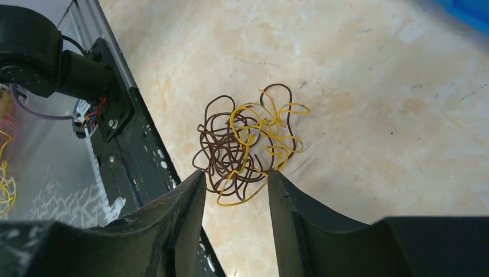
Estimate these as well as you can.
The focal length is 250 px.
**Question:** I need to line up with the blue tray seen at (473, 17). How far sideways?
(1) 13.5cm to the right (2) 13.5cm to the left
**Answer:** (1) 13.5cm to the right

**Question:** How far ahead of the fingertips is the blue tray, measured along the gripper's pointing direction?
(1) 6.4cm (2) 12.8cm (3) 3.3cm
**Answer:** (1) 6.4cm

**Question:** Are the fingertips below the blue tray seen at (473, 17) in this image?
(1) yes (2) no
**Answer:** (1) yes

